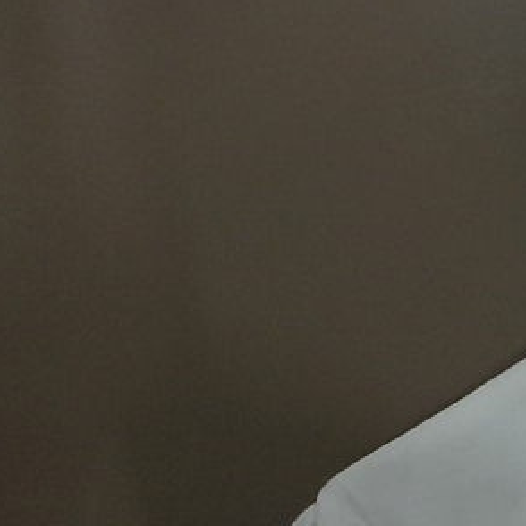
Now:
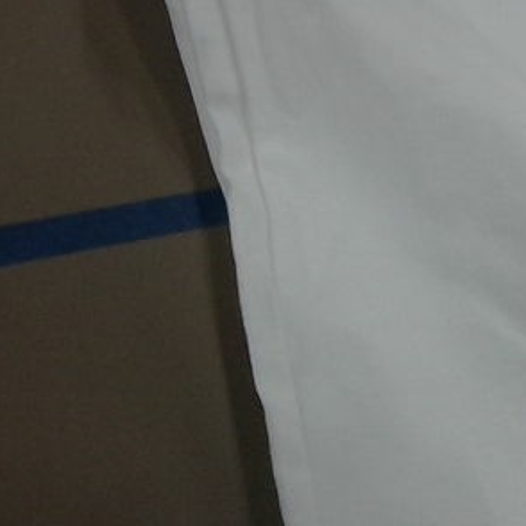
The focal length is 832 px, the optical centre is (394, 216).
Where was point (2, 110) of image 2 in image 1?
out of view
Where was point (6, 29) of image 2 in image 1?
out of view
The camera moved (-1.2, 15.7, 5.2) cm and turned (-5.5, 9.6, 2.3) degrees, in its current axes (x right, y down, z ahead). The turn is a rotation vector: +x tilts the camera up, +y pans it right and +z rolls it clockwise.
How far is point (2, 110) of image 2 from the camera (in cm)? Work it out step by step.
Match in image 1: out of view, so can't triangulate
Depth by eye ≈ 20.9 cm
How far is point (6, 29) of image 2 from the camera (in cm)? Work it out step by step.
Match in image 1: out of view, so can't triangulate
Depth by eye ≈ 21.6 cm
